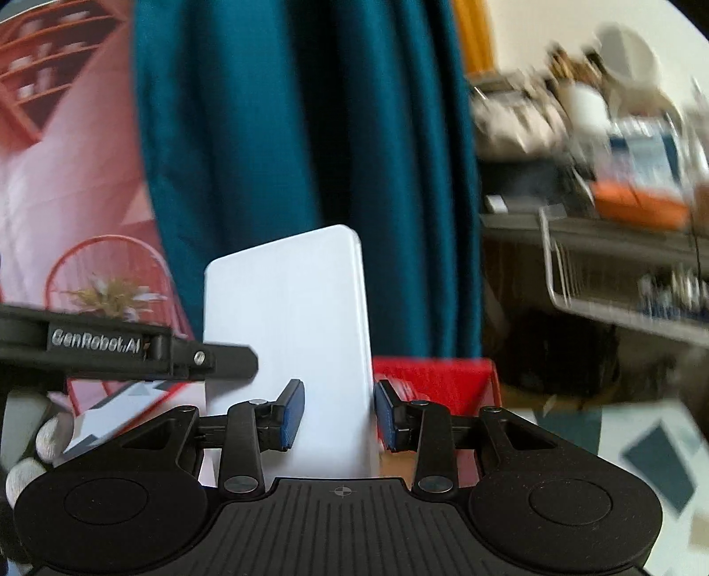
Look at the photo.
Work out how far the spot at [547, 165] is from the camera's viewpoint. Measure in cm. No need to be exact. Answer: ~44 cm
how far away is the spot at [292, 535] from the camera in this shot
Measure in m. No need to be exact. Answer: ~0.04 m
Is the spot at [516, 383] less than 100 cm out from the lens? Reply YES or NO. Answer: YES
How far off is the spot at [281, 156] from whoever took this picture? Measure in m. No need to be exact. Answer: ~0.32 m
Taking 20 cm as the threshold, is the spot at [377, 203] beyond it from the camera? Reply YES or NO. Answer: YES
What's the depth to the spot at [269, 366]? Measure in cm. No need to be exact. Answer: ~15 cm
